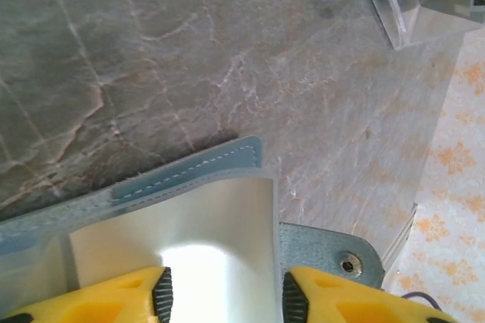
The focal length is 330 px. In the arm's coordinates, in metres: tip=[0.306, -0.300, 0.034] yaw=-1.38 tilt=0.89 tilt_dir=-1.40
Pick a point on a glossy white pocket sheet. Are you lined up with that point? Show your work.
Glossy white pocket sheet: at (210, 226)
Going straight down, the gripper lands at: (195, 261)
Error right in the picture ~ 0.008 m
Error up in the picture ~ 0.009 m
Picture right, in the arm's axes = (cos(yaw), sin(yaw)) = (cos(-1.38), sin(-1.38)) = (0.190, -0.982)
Picture up, in the arm's axes = (-sin(yaw), cos(yaw)) = (0.982, 0.190)
Move = error right * picture right + error up * picture up = 0.008 * (0.190, -0.982) + 0.009 * (0.982, 0.190) = (0.010, -0.006) m
Goal = tip + move = (0.306, -0.300) + (0.010, -0.006) = (0.316, -0.306) m
Distance to move = sqrt(0.010**2 + (-0.006)**2) = 0.012 m
Lined up (within 0.02 m)? 0.012 < 0.02, so yes
